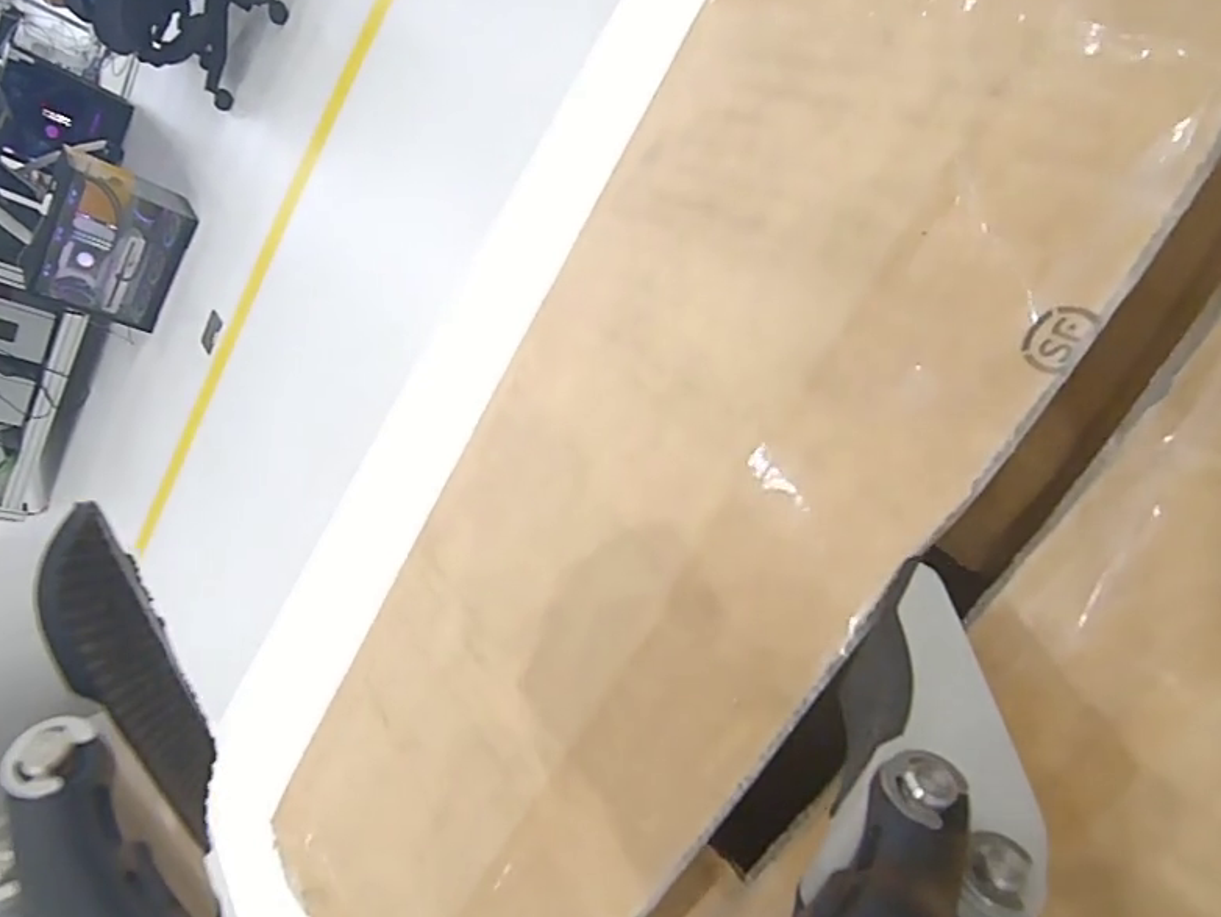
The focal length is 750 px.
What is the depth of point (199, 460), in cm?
223.1
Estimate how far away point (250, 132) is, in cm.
234.1
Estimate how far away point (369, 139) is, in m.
1.821
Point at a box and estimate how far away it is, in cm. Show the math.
Location: (114, 233)
Endpoints: (83, 311), (134, 173)
Size in the image = √((134 − 83)² + (311 − 173)²) = 147 px
Physical size ≈ 50.7 cm
Depth = focal length × physical size ÷ size in the image = 750 × 50.7 ÷ 147 = 258.7 cm
